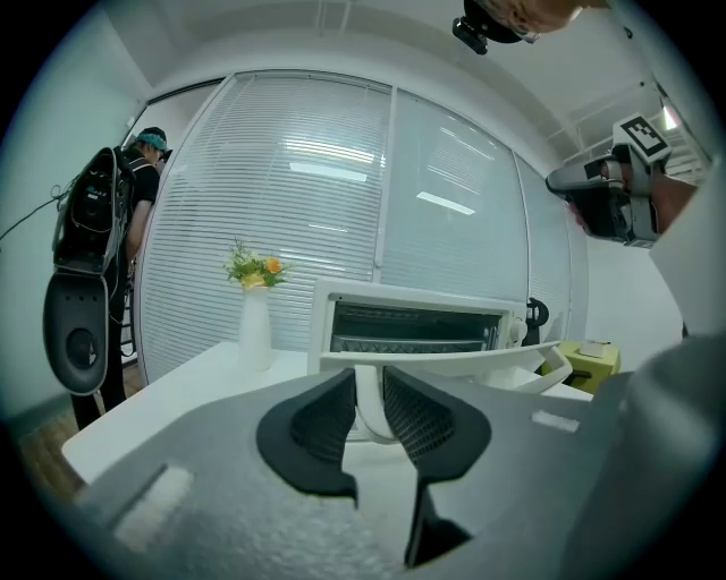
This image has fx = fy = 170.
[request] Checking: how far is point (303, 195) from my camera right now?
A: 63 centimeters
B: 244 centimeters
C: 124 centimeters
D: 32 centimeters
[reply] A
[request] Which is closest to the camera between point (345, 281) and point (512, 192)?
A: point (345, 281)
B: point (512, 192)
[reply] A
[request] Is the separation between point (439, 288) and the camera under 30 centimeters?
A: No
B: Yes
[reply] A
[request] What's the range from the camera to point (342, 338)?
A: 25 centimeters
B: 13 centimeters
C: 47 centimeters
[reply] A
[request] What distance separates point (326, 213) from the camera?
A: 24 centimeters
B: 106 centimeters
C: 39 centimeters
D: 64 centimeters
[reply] D
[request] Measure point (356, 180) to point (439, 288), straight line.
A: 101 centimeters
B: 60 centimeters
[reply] B
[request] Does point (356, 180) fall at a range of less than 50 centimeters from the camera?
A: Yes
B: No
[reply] B
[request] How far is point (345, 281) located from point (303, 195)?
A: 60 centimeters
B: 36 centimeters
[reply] A
